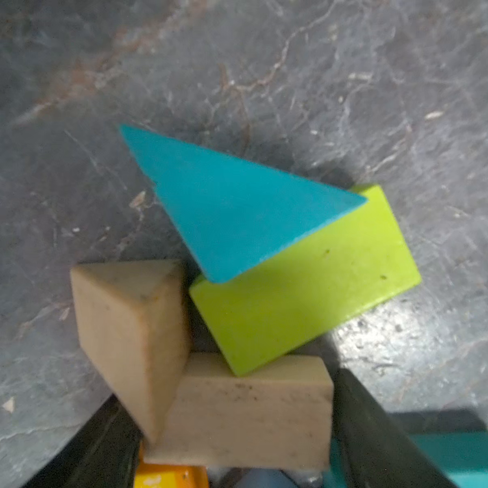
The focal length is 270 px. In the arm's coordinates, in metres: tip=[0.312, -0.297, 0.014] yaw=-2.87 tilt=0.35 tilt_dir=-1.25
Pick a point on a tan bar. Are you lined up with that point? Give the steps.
Tan bar: at (248, 418)
Where the gripper would land: (236, 390)
Error right in the picture ≈ 0.003 m
Error up in the picture ≈ 0.000 m
Picture right, in the arm's axes = (cos(yaw), sin(yaw)) = (cos(-2.87), sin(-2.87)) = (-0.963, -0.268)
Picture up, in the arm's axes = (-sin(yaw), cos(yaw)) = (0.268, -0.963)
Move = error right · picture right + error up · picture up = 0.003 · (-0.963, -0.268) + 0.000 · (0.268, -0.963) = (-0.003, -0.001) m
New position = tip + move = (0.312, -0.297) + (-0.003, -0.001) = (0.309, -0.298) m
Distance to move = √((-0.003)² + (-0.001)²) = 0.003 m
Lined up (within 0.02 m)? 0.003 < 0.02, so yes
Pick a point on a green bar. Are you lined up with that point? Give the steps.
Green bar: at (307, 291)
Where the gripper would land: (236, 390)
Error right in the picture ≈ 0.020 m
Error up in the picture ≈ 0.038 m
Picture right, in the arm's axes = (cos(yaw), sin(yaw)) = (cos(-2.87), sin(-2.87)) = (-0.963, -0.268)
Picture up, in the arm's axes = (-sin(yaw), cos(yaw)) = (0.268, -0.963)
Move = error right · picture right + error up · picture up = 0.020 · (-0.963, -0.268) + 0.038 · (0.268, -0.963) = (-0.009, -0.042) m
New position = tip + move = (0.312, -0.297) + (-0.009, -0.042) = (0.303, -0.339) m
Distance to move = √((-0.009)² + (-0.042)²) = 0.043 m
Lined up (within 0.02 m)? 0.043 ≥ 0.02, so no
